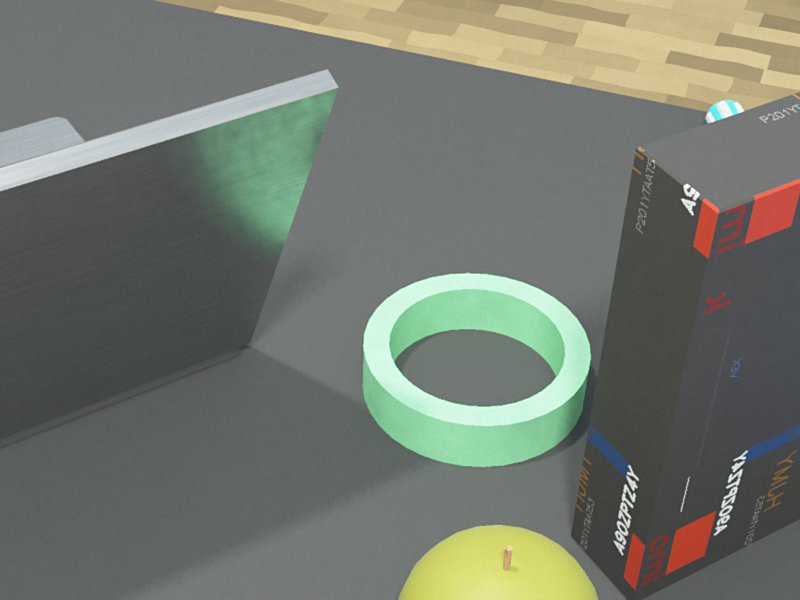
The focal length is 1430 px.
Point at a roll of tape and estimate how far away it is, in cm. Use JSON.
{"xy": [471, 425], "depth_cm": 58.1}
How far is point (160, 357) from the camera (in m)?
0.601
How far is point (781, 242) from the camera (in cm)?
45.2
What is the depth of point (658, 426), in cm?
48.8
